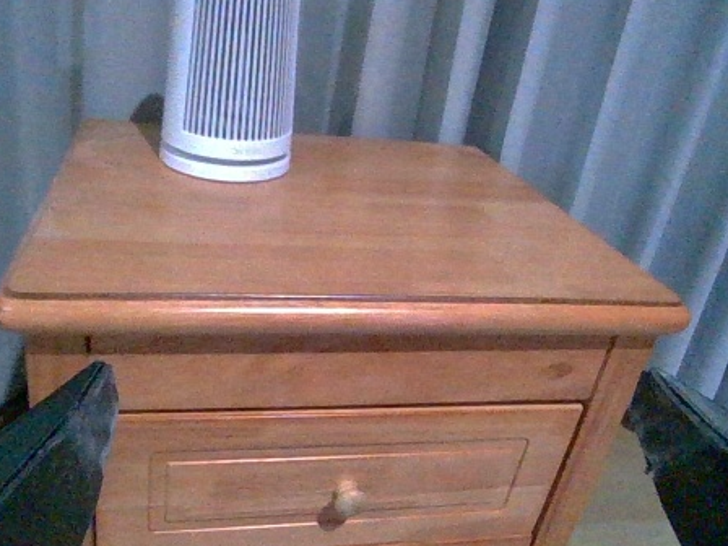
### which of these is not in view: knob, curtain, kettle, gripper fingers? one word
Kettle

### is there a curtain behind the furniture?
Yes, a pleated curtain hangs behind it.

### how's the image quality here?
Grainy and a bit soft

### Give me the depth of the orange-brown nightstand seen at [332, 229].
50.9 cm

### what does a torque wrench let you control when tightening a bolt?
The tightening torque applied

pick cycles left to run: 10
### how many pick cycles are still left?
There are 10 pick cycles left.

